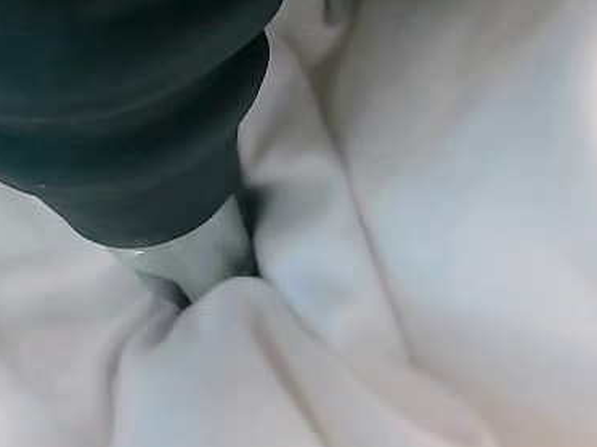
For this image, determine the depth of the point at column 281, row 298. (in m) Answer: ~0.080 m
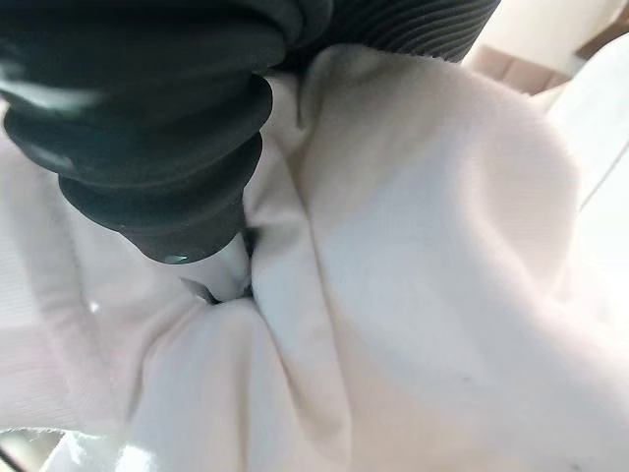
For this image, determine the depth of the point at column 534, row 421. (in m) Answer: ~0.091 m
